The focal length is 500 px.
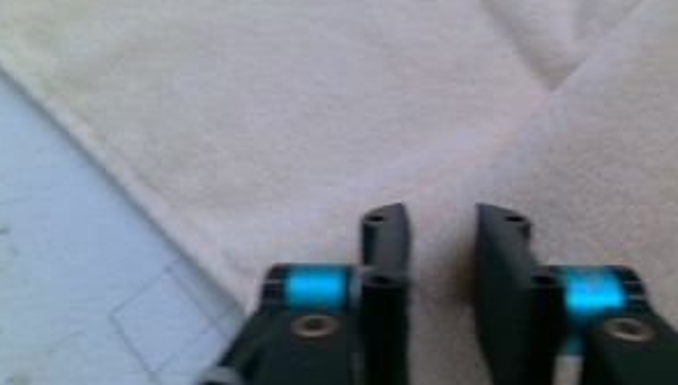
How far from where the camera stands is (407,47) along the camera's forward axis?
18.7 cm

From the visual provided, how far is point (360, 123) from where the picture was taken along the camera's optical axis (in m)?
0.171

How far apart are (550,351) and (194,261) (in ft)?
0.353

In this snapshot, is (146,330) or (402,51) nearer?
(146,330)

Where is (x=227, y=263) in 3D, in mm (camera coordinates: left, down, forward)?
(31, 20, 144)

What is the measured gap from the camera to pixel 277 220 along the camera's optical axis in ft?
0.486

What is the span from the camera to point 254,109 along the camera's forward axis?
0.183 m

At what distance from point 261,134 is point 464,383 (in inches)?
4.26

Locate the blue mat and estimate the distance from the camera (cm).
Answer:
[5,270], 16.1 cm

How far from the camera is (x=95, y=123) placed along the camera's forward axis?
19.2 centimetres

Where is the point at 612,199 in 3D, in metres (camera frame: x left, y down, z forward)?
(-0.072, 0.002, 0.126)

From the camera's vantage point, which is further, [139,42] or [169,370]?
[139,42]

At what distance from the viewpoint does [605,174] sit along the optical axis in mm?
132

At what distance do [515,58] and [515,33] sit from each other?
0.011 meters

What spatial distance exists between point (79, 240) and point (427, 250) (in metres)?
0.110

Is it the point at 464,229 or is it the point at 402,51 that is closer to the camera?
the point at 464,229

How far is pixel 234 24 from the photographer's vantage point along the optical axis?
213 mm

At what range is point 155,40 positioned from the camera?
0.705 ft
